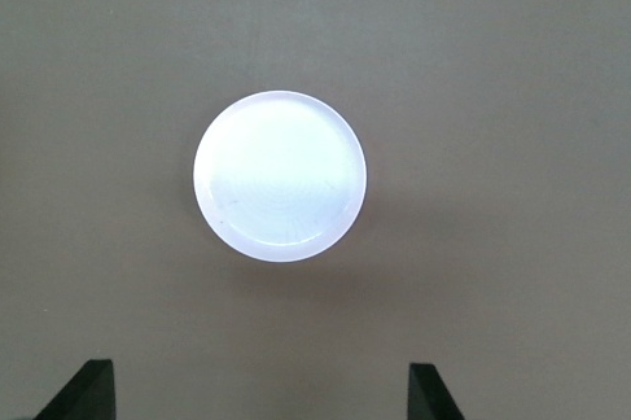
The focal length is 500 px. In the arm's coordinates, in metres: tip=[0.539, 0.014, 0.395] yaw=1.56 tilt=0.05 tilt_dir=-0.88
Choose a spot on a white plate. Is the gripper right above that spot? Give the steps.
White plate: pixel (279, 161)
Where the gripper would land: (298, 195)
Error right in the image ≈ -0.020 m
Error up in the image ≈ 0.038 m
Image right, in the arm's axes = (cos(yaw), sin(yaw)) = (cos(1.56), sin(1.56)) = (0.011, 1.000)
Image up, in the arm's axes = (-sin(yaw), cos(yaw)) = (-1.000, 0.011)
Move = error right · image right + error up · image up = -0.020 · (0.011, 1.000) + 0.038 · (-1.000, 0.011) = (-0.038, -0.020) m
New position = tip + move = (0.539, 0.014) + (-0.038, -0.020) = (0.501, -0.006) m
Distance to move = √((-0.038)² + (-0.020)²) = 0.043 m
Lined up (within 0.02 m)? 0.043 ≥ 0.02, so no
